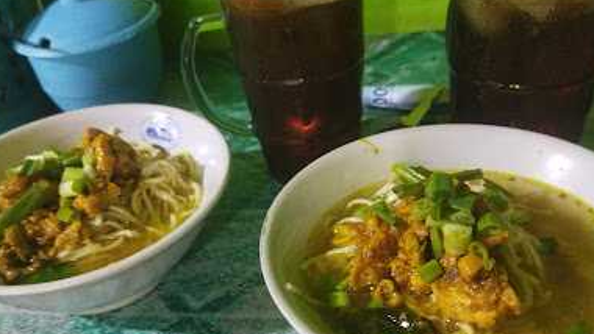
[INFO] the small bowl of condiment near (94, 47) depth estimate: 0.626 m
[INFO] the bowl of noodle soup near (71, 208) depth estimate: 0.569 m
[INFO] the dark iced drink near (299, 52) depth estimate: 0.531 m
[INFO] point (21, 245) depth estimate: 0.551 m
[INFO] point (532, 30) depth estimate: 0.506 m
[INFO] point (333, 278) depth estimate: 0.494 m
